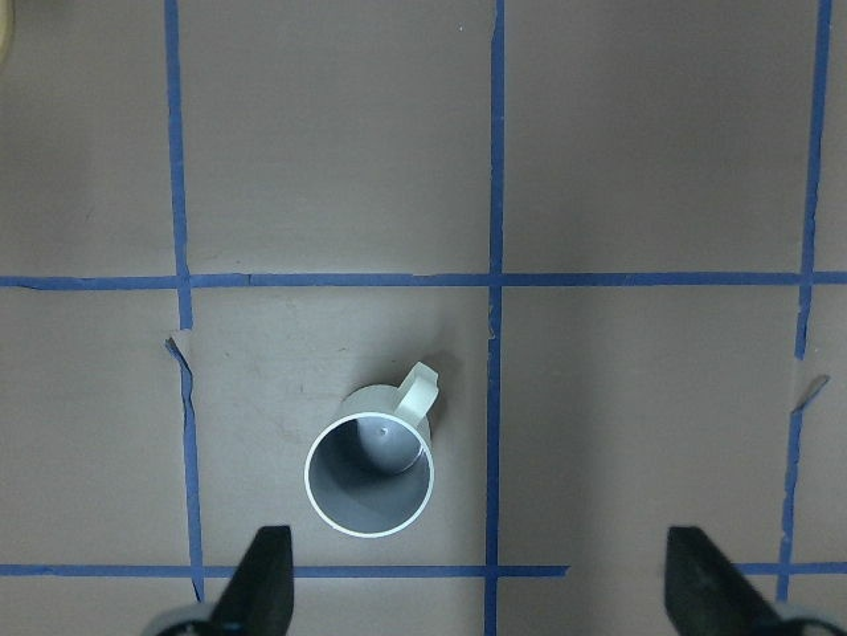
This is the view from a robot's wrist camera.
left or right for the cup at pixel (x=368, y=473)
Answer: To center on the cup at pixel (x=368, y=473), the arm must translate left.
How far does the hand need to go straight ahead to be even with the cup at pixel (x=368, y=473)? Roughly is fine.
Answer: Projected onto the approach axis, the distance from the fingertips to the cup at pixel (x=368, y=473) comes to 0.30 meters.
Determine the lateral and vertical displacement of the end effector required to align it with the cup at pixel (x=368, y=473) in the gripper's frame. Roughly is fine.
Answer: To center the cup at pixel (x=368, y=473) on the tool axis, the gripper moves 0.06 meters left and 0.09 meters down.
